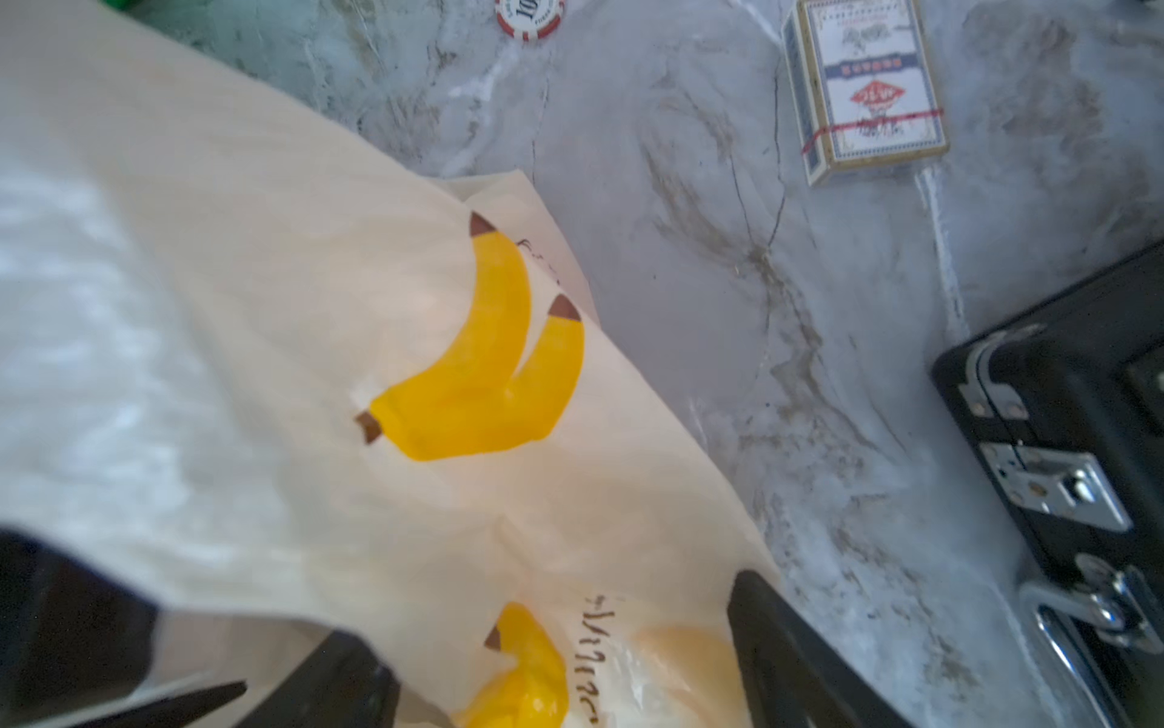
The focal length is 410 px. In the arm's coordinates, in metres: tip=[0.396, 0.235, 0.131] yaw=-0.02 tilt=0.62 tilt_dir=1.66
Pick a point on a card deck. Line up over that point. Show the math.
Card deck: pixel (868, 88)
Spot straight below the gripper: (591, 506)
Error right in the image ≈ 0.136 m
Error up in the image ≈ 0.193 m
Image right, in the arm's axes = (cos(yaw), sin(yaw)) = (cos(-0.02), sin(-0.02)) = (1.000, -0.020)
Image up, in the arm's axes = (-sin(yaw), cos(yaw)) = (0.020, 1.000)
Move = error right * image right + error up * image up = 0.136 * (1.000, -0.020) + 0.193 * (0.020, 1.000) = (0.140, 0.190) m
New position = tip + move = (0.396, 0.235) + (0.140, 0.190) = (0.536, 0.425) m
Distance to move = sqrt(0.140^2 + 0.190^2) = 0.236 m
Already lined up (within 0.02 m)? 0.236 >= 0.02, so no
